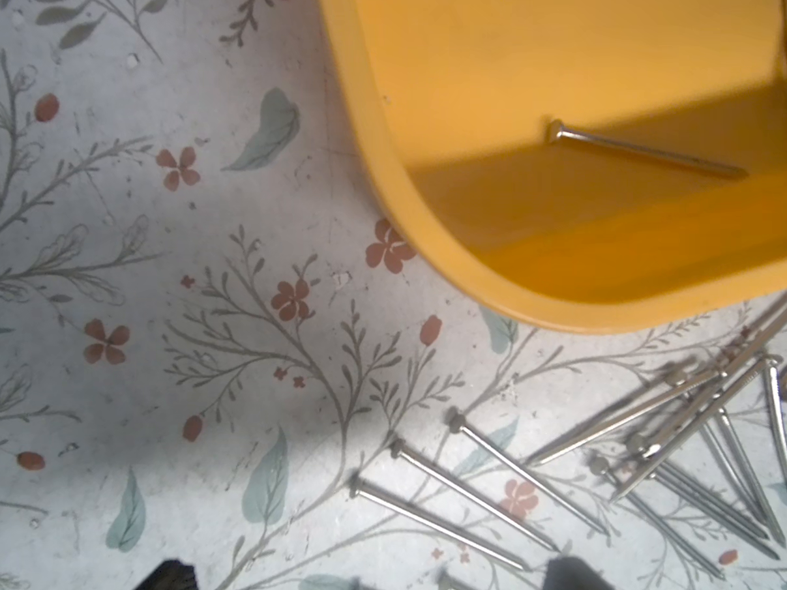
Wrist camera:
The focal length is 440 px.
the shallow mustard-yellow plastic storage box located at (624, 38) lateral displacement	8.3 cm to the right.
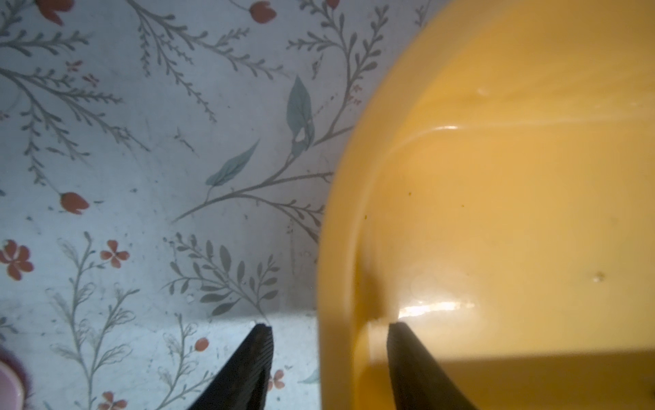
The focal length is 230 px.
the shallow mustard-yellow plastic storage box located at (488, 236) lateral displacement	7.0 cm to the right.
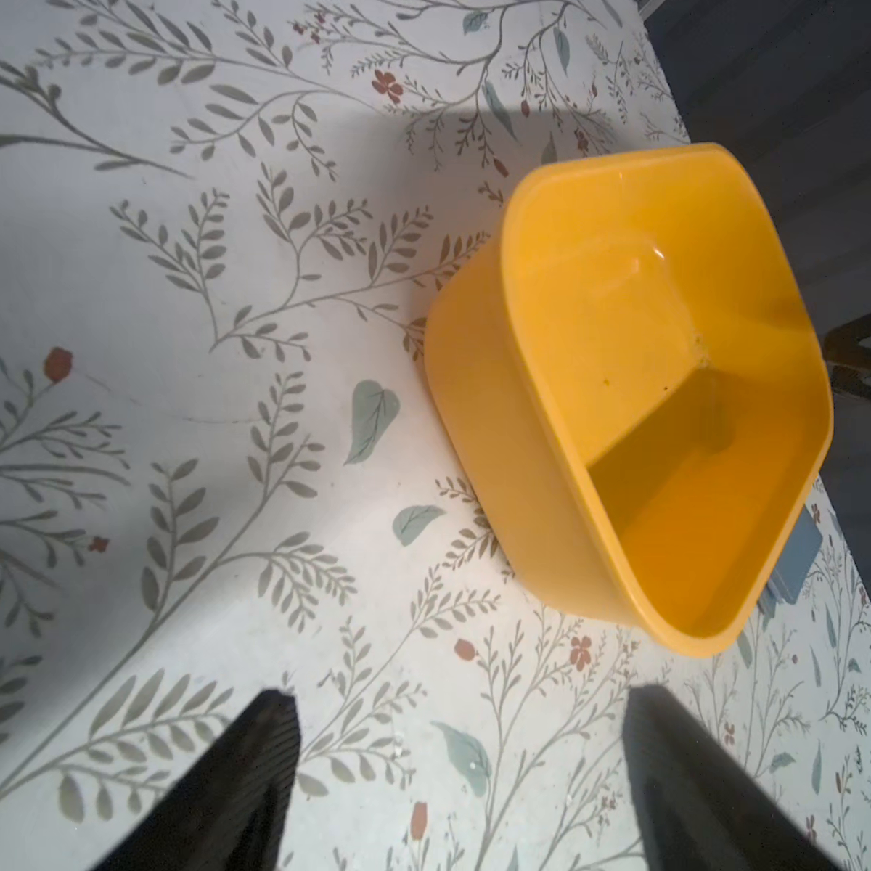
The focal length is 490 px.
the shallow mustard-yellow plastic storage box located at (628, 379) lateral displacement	9.7 cm to the right.
